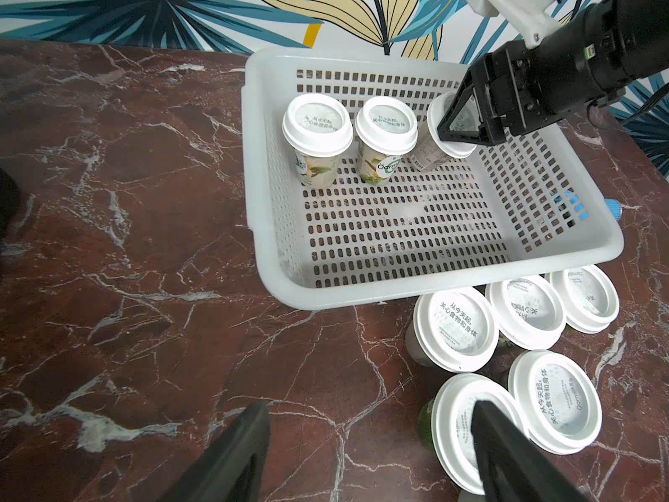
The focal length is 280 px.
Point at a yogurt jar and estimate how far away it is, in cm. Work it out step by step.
Location: (318, 129)
Opposite edges: (293, 148), (352, 127)
Size in the image = √((352 − 293)² + (148 − 127)²) = 63 px
True size ≈ 6.4 cm
Distance = focal length × true size ÷ size in the image = 280 × 6.4 ÷ 63 = 28.4 cm
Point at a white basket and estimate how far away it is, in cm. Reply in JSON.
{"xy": [506, 215], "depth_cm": 39.0}
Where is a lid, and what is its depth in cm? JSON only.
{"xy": [385, 118], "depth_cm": 32.5}
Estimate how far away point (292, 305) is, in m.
0.184
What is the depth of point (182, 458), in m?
0.218
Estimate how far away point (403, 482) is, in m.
0.243
